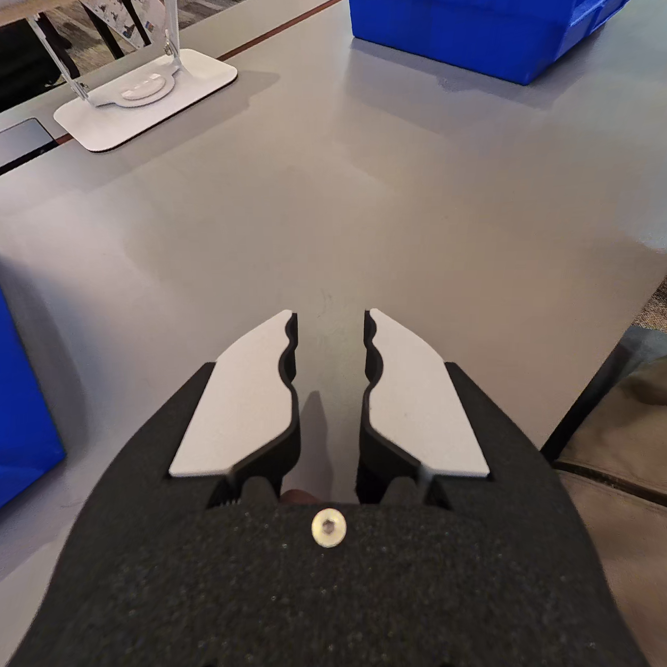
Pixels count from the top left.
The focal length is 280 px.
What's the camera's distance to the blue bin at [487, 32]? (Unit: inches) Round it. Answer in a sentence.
The distance from the camera to the blue bin at [487, 32] is 11 inches.
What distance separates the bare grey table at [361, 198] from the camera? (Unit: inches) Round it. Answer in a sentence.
From where the picture was taken, the bare grey table at [361, 198] is about 10 inches away.
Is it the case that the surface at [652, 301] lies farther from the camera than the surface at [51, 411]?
Yes.
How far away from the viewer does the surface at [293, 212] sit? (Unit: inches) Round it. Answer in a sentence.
In this image, the depth of the surface at [293, 212] is roughly 10 inches.
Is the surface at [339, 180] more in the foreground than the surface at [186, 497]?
No.
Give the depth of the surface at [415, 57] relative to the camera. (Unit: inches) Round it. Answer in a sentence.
The distance between the lens and the surface at [415, 57] is 14 inches.
